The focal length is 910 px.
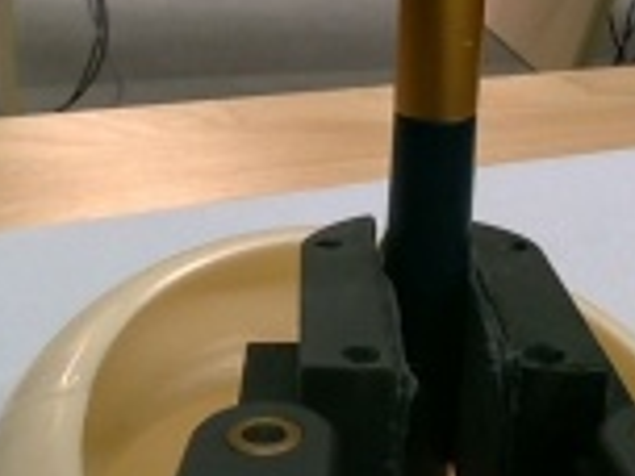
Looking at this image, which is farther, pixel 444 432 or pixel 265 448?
pixel 444 432

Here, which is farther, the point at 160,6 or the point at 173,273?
the point at 160,6

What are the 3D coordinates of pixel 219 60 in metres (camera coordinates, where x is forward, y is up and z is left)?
(1.881, 0.362, 0.201)

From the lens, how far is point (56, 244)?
0.283 meters

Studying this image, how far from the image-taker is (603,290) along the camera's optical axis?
304 millimetres

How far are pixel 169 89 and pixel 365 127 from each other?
4.628 feet

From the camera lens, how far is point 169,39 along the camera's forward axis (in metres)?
1.930

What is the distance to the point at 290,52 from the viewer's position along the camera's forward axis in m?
1.953

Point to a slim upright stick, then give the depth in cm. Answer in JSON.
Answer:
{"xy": [440, 35], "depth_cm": 8.8}

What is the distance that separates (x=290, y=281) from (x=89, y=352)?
0.034 metres

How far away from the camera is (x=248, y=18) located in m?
2.050

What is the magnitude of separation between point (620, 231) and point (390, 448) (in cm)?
27.6

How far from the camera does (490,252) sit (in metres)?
0.101

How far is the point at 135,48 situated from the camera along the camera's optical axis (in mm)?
1879

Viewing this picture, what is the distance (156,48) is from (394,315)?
73.80 inches

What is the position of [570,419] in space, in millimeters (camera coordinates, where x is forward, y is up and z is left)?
(78, -16, -22)

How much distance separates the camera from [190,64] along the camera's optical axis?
6.084 feet

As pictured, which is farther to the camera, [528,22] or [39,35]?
[528,22]
